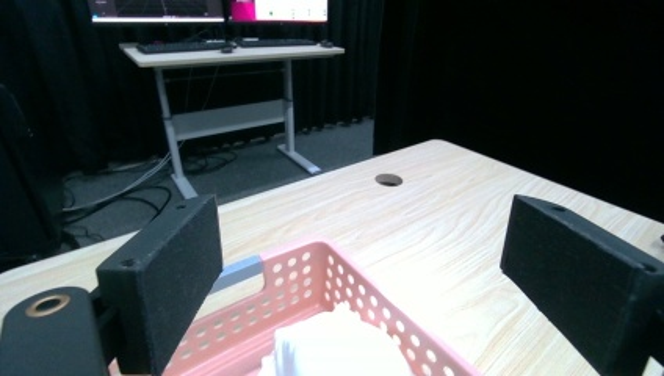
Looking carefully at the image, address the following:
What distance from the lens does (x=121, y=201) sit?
1.828m

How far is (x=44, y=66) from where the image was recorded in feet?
5.444

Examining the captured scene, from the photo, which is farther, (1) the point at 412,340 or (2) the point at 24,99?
(2) the point at 24,99

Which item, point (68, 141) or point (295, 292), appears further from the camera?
point (68, 141)

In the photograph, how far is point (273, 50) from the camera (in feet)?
5.762

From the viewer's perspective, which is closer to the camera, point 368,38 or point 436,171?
point 436,171

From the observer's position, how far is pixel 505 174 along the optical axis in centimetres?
64.7

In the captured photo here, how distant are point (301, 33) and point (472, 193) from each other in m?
2.041

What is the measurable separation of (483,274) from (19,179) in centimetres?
149.1

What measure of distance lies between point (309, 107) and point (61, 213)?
1725mm

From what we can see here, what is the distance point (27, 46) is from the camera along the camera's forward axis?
1.617 meters

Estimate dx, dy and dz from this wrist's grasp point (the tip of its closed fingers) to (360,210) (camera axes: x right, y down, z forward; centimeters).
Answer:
(3.5, 2.7, 41.0)

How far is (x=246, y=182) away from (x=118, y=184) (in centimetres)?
74.7

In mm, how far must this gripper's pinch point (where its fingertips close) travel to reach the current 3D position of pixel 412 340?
180

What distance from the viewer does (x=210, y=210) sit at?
93mm

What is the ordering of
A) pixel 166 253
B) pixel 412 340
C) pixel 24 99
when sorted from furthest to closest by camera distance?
pixel 24 99 → pixel 412 340 → pixel 166 253

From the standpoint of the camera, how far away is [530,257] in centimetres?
9.0

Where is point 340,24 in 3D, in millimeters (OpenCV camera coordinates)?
(63, -1218, 2518)

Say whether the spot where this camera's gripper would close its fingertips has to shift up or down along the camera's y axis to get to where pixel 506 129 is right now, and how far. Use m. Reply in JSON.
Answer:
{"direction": "up", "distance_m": 0.271}

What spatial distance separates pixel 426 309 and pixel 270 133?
8.048 ft

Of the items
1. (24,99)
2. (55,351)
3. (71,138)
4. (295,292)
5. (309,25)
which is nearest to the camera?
(55,351)

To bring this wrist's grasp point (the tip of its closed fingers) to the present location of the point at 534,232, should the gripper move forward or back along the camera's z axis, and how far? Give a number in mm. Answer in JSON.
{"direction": "back", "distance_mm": 26}

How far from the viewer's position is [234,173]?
2.145 meters

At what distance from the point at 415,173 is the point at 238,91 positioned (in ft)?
6.022

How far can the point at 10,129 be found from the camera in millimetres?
1133

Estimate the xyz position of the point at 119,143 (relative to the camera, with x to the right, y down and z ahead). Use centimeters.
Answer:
(-129.0, -27.2, 205.2)

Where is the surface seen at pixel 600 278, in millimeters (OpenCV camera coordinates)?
(55, 19, 69)
